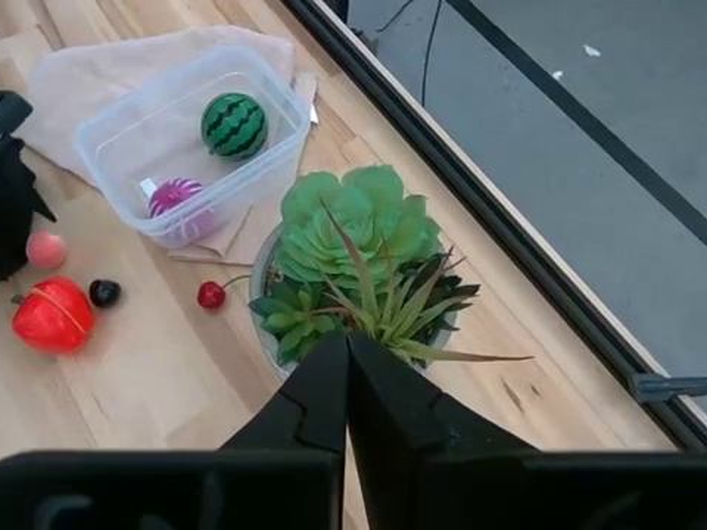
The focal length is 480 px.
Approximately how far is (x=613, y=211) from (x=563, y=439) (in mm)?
1230

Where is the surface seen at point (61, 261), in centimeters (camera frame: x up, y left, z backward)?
(0.3, 26.0, -40.2)

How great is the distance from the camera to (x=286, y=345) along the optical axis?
27.4 cm

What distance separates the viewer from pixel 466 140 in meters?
1.494

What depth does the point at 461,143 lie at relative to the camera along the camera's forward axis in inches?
58.51

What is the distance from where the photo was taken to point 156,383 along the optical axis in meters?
0.378

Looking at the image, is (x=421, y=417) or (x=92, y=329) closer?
(x=421, y=417)

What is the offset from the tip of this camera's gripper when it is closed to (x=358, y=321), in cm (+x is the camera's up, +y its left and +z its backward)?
(-1.1, -0.3, -15.2)

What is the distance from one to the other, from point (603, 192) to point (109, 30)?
1.382 meters

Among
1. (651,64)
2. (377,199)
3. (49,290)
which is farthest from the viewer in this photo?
(651,64)

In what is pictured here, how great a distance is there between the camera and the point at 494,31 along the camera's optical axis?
5.480 ft

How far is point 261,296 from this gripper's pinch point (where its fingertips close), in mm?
181

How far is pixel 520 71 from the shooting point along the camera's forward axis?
1.616 meters

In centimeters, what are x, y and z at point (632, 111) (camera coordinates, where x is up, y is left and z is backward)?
(48.3, -87.1, -159.8)

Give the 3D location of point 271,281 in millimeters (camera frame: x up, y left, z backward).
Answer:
(-10, 50, -286)

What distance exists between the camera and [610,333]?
429 millimetres

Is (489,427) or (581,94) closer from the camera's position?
(489,427)

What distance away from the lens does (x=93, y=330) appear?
38.7cm

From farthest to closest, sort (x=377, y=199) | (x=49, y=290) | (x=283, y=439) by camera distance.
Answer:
(x=49, y=290) > (x=377, y=199) > (x=283, y=439)

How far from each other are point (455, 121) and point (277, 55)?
1129 millimetres

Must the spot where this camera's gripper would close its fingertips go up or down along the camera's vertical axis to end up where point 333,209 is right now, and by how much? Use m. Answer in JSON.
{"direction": "up", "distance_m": 0.052}

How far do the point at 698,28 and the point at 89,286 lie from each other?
6.987 feet

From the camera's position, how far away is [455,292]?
0.903 ft

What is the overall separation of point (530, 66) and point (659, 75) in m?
0.421

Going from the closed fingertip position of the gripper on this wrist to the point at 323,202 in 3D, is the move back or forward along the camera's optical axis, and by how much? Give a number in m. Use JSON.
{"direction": "forward", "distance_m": 0.179}

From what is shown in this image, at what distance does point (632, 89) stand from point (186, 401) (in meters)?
1.756

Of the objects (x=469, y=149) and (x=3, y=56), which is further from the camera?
(x=469, y=149)
